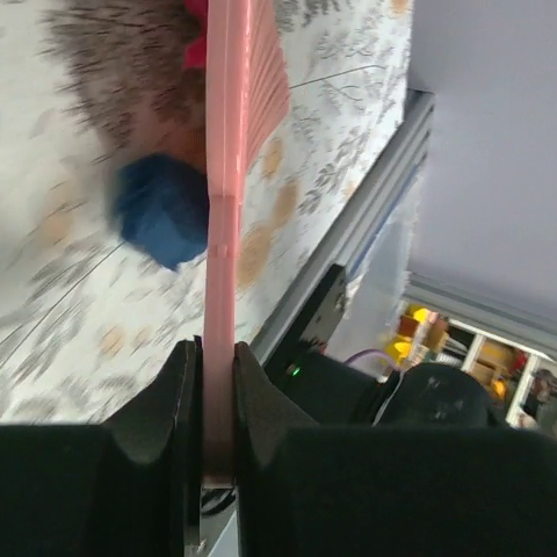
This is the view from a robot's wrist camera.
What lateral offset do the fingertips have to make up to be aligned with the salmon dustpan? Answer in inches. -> 0.3 to the right
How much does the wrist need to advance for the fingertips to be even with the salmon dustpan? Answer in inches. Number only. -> 1.8
